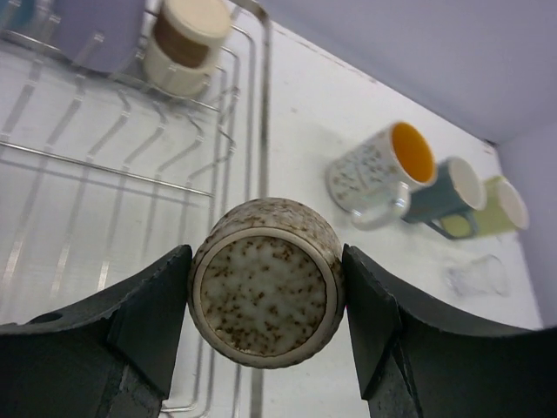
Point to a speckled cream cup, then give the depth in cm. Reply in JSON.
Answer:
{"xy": [265, 283], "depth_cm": 12.9}

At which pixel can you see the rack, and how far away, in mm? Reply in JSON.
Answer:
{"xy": [261, 131], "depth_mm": 312}

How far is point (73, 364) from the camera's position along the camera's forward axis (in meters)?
0.065

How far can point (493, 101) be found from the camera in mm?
757

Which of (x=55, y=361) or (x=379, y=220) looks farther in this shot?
(x=379, y=220)

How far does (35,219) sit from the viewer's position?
278 millimetres

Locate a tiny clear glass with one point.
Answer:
[474, 279]

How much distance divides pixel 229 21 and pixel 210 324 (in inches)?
11.48

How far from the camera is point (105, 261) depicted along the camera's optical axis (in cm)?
29.7

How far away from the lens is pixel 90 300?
91 millimetres

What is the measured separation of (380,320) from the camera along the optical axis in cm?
8.3

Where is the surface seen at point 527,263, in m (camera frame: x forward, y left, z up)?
(0.787, -0.572, -0.121)

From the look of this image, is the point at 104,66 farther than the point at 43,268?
Yes

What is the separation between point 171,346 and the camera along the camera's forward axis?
118mm

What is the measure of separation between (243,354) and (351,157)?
353 mm

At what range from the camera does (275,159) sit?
1.460 ft

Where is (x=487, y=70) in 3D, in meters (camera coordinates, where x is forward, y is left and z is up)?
(0.671, -0.408, 0.283)

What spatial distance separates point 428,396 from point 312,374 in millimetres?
344

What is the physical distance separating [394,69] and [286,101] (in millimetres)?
308

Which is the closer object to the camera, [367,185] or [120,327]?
[120,327]
